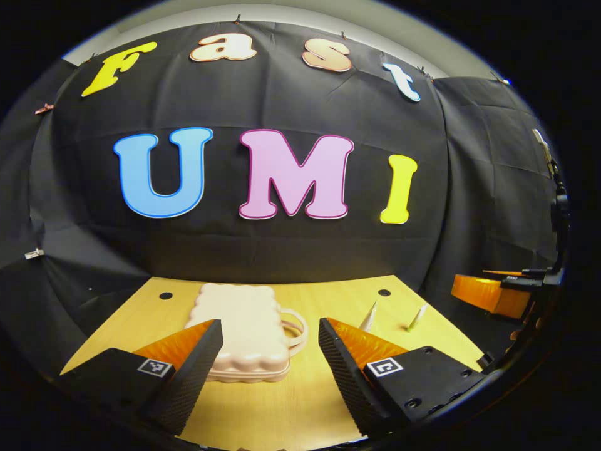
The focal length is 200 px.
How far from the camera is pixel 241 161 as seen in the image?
1.786 feet

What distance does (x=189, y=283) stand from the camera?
2.319 ft

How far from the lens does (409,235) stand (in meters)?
0.813

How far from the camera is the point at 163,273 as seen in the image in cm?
66.6

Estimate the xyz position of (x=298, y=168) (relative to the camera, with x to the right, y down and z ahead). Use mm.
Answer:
(-1, -197, 593)

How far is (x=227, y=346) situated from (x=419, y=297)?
0.776 m

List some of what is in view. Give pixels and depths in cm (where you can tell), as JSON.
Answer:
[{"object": "wooden table", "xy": [277, 401]}, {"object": "small pink suitcase", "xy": [245, 332], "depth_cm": 35.0}]

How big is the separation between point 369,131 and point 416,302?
762mm

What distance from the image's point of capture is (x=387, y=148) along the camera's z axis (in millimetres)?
659

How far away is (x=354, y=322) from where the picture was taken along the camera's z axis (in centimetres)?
57.2

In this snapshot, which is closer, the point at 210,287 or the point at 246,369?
the point at 246,369

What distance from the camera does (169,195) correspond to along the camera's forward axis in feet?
1.646

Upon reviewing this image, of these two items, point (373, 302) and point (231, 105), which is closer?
point (231, 105)

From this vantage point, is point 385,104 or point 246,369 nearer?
point 246,369

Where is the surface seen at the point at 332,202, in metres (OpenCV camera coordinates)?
(0.109, -0.086, 0.661)

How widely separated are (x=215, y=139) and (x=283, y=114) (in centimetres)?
22.5

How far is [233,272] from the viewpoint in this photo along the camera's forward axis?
2.316 feet

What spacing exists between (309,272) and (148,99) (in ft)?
3.031
